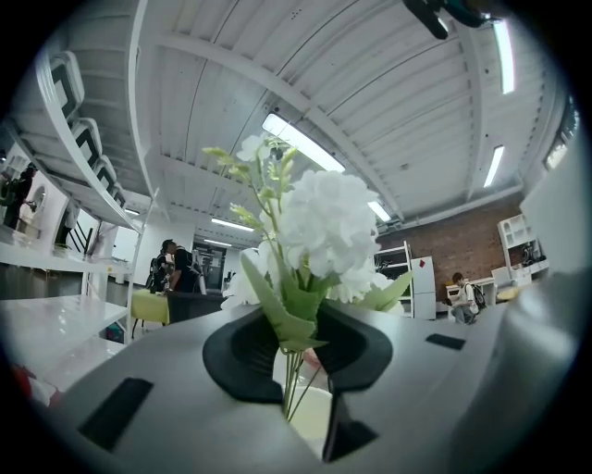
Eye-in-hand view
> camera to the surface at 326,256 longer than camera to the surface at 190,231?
no
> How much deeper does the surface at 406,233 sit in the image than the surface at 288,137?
220 centimetres
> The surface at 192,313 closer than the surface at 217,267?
yes
